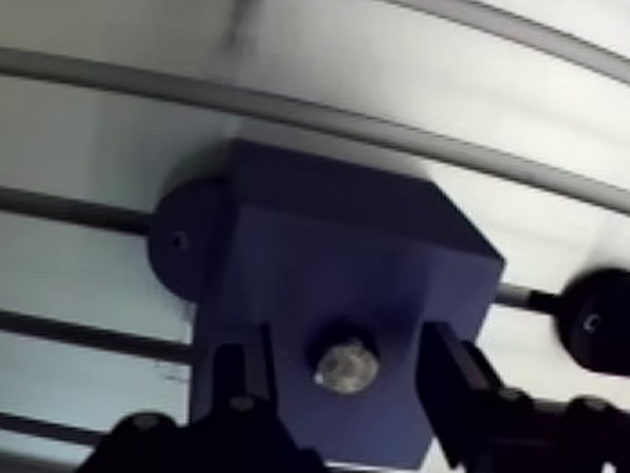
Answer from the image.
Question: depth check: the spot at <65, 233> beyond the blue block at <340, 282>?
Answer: Yep

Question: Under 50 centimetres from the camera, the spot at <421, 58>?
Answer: Yep

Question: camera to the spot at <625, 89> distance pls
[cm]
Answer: 24.6 centimetres or so.

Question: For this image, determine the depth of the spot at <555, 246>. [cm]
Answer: 26.7 centimetres.

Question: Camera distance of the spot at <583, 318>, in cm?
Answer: It's roughly 27.0 centimetres from the lens.

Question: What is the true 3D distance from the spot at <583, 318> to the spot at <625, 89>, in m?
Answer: About 0.093 metres apart.

